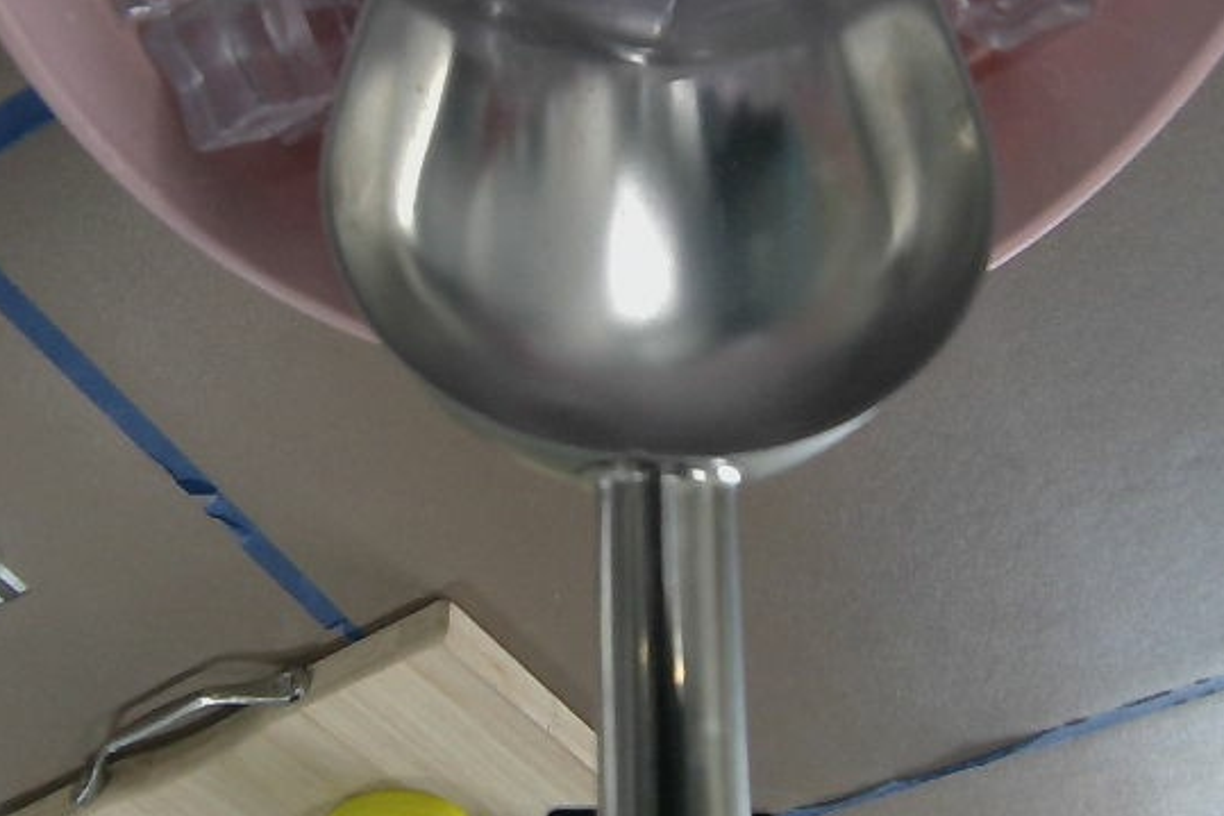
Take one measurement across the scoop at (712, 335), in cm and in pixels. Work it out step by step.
Actual size ≈ 7.4 cm
Opposite edges: (382, 340), (947, 333)
Size in pixels = √((947 - 382)² + (340 - 333)²) = 565 px
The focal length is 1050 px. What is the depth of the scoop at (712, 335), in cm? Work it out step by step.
Distance from the camera = focal length × actual size / size in pixels = 1050 × 7.4 / 565 = 13.8 cm
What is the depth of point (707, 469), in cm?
12.4
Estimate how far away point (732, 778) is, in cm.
11.2
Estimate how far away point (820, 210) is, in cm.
13.9
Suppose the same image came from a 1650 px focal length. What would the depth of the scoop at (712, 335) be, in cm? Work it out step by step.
Distance from the camera = focal length × actual size / size in pixels = 1650 × 7.4 / 565 = 21.6 cm
